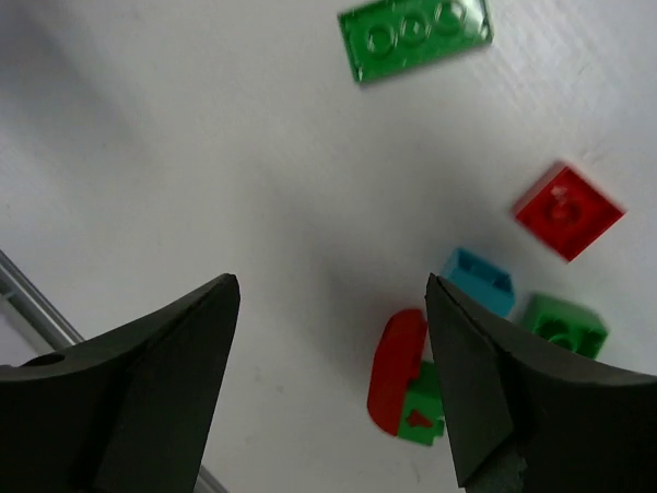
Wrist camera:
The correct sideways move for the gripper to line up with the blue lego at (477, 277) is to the right.
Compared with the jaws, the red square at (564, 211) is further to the right in the image.
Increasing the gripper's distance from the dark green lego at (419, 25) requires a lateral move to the left.
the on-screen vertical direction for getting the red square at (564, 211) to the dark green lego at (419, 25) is up
